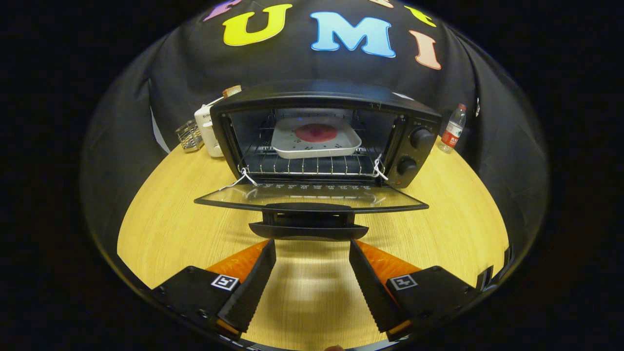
the white appliance seen at (207, 129) z-depth:
293 millimeters
z offset the point at (437, 107) from the point at (380, 74):
72 millimeters
camera-to-point at (407, 256) distance:
185 millimeters
Distance (the point at (437, 107), the white appliance seen at (207, 129)):
960 millimeters
camera depth of the point at (195, 219):
220 millimeters
the point at (443, 153) depth estimate:
395 millimeters
estimated 3D distance, the point at (380, 74) to the point at (407, 256):
719 millimeters
the point at (395, 266) depth from viewpoint:
88 millimeters
